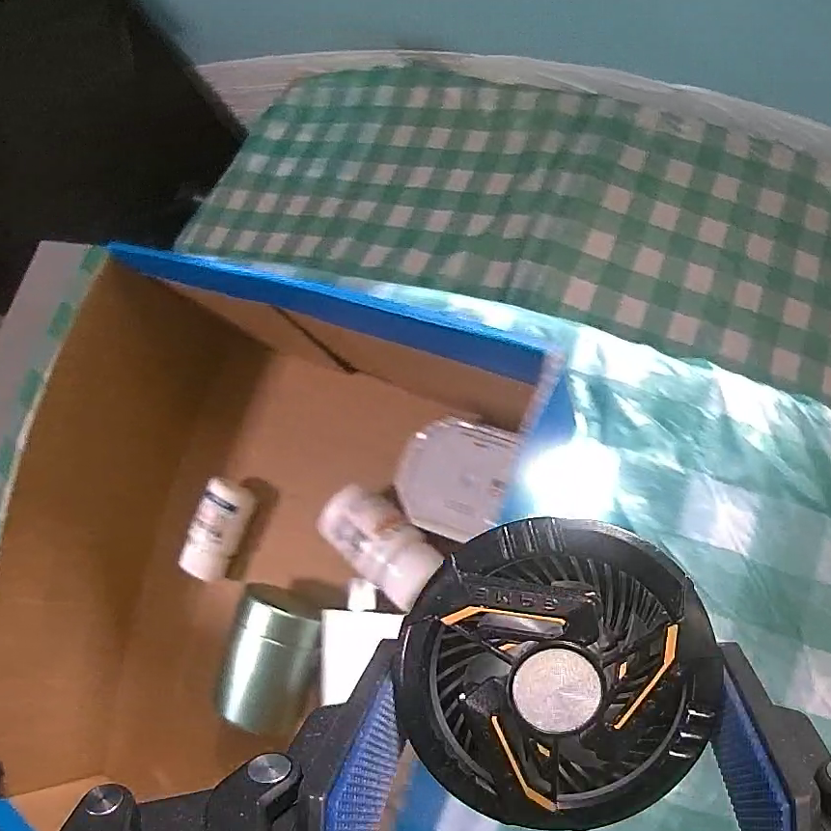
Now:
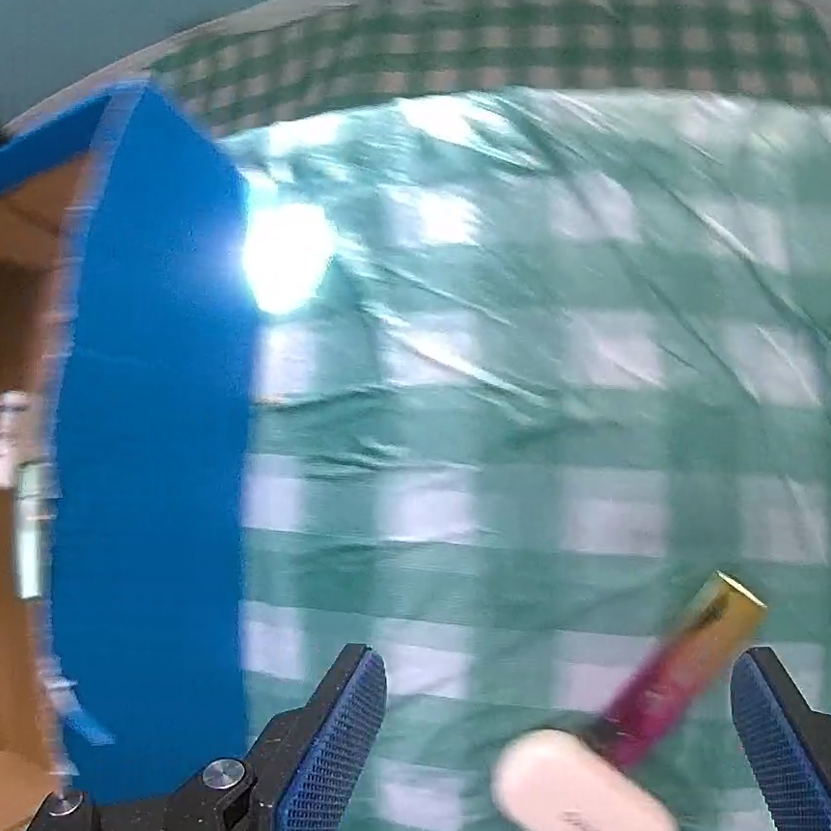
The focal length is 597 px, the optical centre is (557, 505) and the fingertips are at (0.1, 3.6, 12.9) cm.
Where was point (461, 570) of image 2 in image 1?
[654, 817]
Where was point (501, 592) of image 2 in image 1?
out of view
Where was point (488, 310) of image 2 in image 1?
[742, 622]
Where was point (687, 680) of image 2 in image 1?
out of view
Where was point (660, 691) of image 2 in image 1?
out of view
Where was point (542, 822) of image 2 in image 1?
out of view
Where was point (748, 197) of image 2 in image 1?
out of view
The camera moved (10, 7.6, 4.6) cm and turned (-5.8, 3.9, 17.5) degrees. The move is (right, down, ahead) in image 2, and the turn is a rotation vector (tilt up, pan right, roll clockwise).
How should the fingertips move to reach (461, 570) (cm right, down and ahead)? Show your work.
Same point in image 1: (654, 817)
Lens distortion: too large to triangulate
Depth by eye ≈ 21.5 cm
Right of the camera = (x - centre x) × depth / focal length = (461 - 557) × 21.5 / 597 = -3.5 cm
Down from the camera = (y - centre y) × depth / focal length = (570 - 505) × 21.5 / 597 = 2.3 cm
From the fingertips = (right, down, depth) - fingertips = (-3.5, 2.3, 21.5) - (0.1, 3.6, 12.9) = (-3.6, -1.3, 8.6) cm
Between the fingers? no
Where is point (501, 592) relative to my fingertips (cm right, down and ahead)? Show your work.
Same point in image 1: out of view, so can't triangulate
Depth by eye ≈ 21.4 cm
Right of the camera = (x - centre x) × depth / focal length = (501 - 557) × 21.4 / 597 = -2.0 cm
Down from the camera = (y - centre y) × depth / focal length = (592 - 505) × 21.4 / 597 = 3.1 cm
From the fingertips = (right, down, depth) - fingertips = (-2.0, 3.1, 21.4) - (0.1, 3.6, 12.9) = (-2.1, -0.5, 8.5) cm
Between the fingers? no
